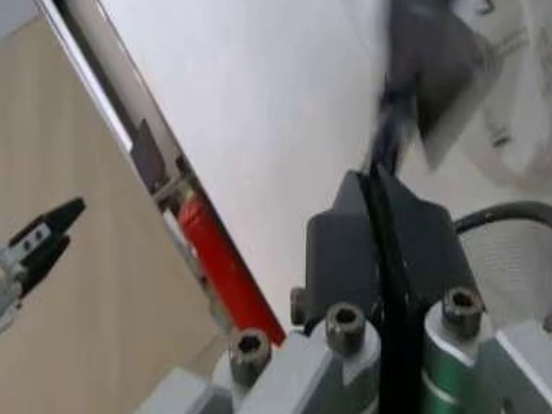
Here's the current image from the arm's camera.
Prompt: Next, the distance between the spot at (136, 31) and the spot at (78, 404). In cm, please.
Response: 161 centimeters

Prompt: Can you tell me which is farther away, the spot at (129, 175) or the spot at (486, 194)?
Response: The spot at (129, 175)

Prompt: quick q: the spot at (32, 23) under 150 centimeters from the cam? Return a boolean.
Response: False

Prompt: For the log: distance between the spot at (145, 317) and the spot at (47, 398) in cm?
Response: 46 centimeters

